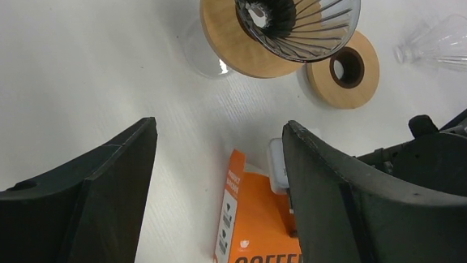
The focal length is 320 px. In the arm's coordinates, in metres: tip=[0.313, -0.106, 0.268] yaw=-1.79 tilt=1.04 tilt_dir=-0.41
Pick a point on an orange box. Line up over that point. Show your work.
Orange box: pixel (257, 249)
Where the gripper would land: (155, 131)
Gap right in the picture ≈ 0.113 m
Gap up in the picture ≈ -0.134 m
Picture right, in the arm's axes = (cos(yaw), sin(yaw)) = (cos(-1.79), sin(-1.79)) = (-0.217, -0.976)
Picture up, in the arm's axes = (-sin(yaw), cos(yaw)) = (0.976, -0.217)
Move = gap right × picture right + gap up × picture up = 0.113 × (-0.217, -0.976) + (-0.134) × (0.976, -0.217) = (-0.155, -0.081) m
Goal = tip + move = (0.313, -0.106) + (-0.155, -0.081) = (0.158, -0.187) m
Distance to move = √((-0.155)² + (-0.081)²) = 0.175 m
Lined up before the move (within 0.02 m)? 0.175 ≥ 0.02, so no
